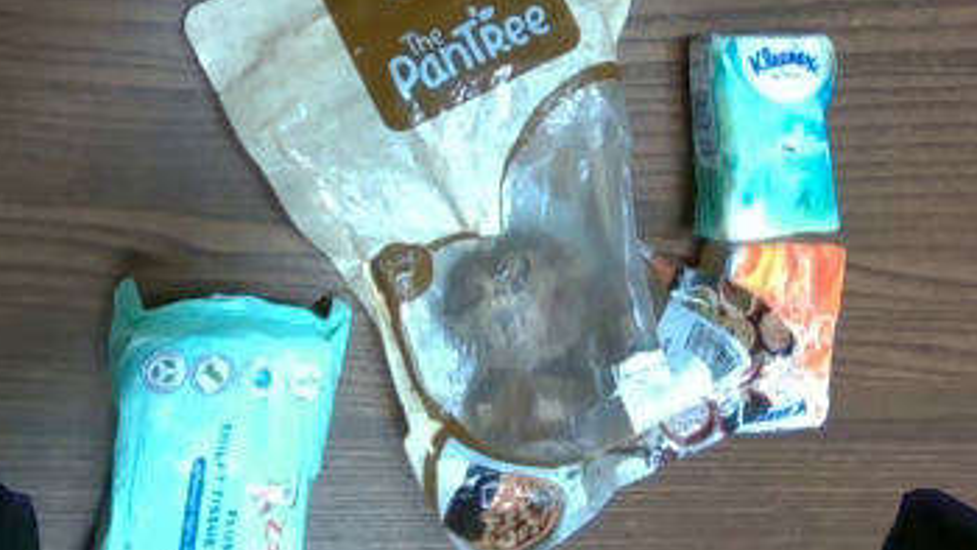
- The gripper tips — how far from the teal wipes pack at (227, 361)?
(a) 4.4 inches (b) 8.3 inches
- b
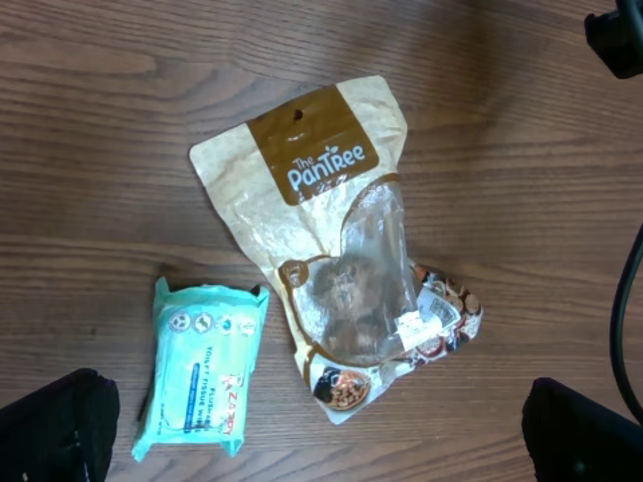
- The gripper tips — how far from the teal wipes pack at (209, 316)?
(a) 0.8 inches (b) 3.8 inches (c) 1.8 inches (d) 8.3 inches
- d
